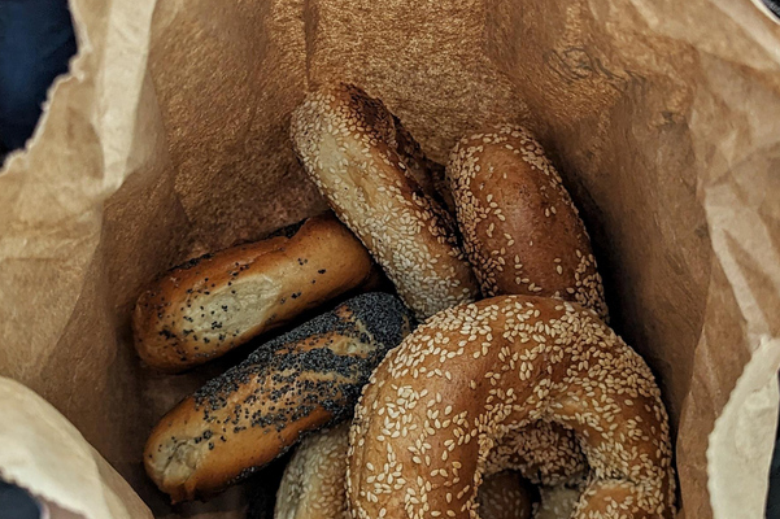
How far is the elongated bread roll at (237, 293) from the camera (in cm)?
27.4
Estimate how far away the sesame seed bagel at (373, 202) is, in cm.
27.6
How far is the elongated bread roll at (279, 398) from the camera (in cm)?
26.5
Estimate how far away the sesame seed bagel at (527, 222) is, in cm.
26.6
